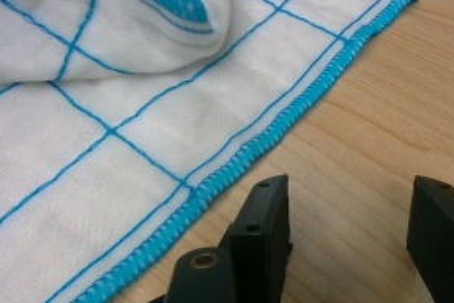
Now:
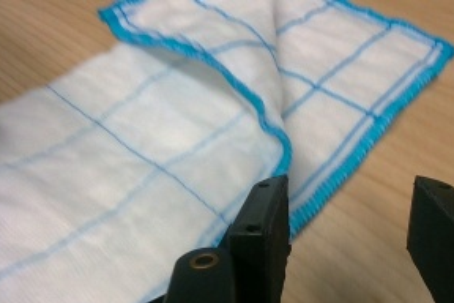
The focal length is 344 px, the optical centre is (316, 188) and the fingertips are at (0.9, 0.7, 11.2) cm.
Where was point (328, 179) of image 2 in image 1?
[289, 106]
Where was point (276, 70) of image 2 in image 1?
out of view
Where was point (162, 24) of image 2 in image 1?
out of view
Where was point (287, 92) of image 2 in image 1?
[245, 13]
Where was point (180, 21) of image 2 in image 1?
out of view
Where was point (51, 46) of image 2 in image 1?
out of view
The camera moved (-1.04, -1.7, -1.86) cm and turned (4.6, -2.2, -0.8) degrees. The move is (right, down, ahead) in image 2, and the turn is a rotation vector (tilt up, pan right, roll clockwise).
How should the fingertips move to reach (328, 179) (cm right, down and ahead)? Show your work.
Match in image 1: (289, 106)
Lens distortion: small
Without the rotation = (289, 106) rotated by (-4.6, 2.2, 0.8) degrees = (304, 135)
Disparity in y = 135 − 179 = -44 px
Pixels from centre = 135 − 188 = -53 px
Depth = (focal length × move down − pixels from centre × move ahead) / disparity = (344 × (-1.7) − (-53) × (-1.86)) / (-44) = (-584.8 − 98.58) / (-44) = -683.38 / (-44) = 15.5 cm
Right of the camera = (x − centre x) × depth / focal length = (328 − 316) × 15.5 / 344 = 0.5 cm
Down from the camera = (y − centre y) × depth / focal length = (179 − 188) × 15.5 / 344 = -0.4 cm
Offset = (right, down, depth) − fingertips = (0.5, -0.4, 15.5) − (0.9, 0.7, 11.2) = (-0.4, -1.1, 4.3) cm
Would the fingertips close on that exact spot? no
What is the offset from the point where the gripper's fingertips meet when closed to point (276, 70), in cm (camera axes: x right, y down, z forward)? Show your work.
Match in image 1: out of view, so can't triangulate
Depth by eye ≈ 17.8 cm
Right of the camera = (x − centre x) × depth / focal length = (276 − 316) × 17.8 / 344 = -2.1 cm
Down from the camera = (y − centre y) × depth / focal length = (70 − 188) × 17.8 / 344 = -6.1 cm
Offset = (right, down, depth) − fingertips = (-2.1, -6.1, 17.8) − (0.9, 0.7, 11.2) = (-3.0, -6.8, 6.6) cm
Would the fingertips close on that exact spot? no
